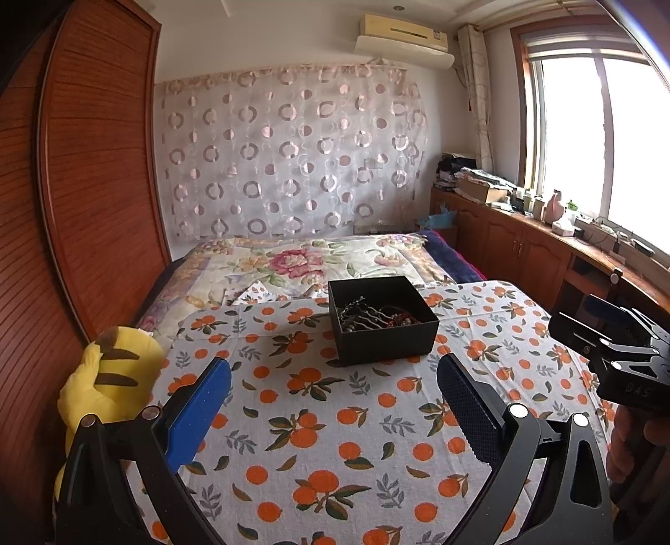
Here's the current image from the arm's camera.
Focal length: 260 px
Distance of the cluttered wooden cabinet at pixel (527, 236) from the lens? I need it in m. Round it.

1.2

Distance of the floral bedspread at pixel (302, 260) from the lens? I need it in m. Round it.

1.3

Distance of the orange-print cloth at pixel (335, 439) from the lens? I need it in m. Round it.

0.2

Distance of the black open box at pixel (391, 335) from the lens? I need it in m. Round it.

0.3

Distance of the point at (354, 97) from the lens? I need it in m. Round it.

1.7

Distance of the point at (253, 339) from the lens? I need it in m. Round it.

0.4

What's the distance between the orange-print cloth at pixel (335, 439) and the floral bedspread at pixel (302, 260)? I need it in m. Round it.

1.1

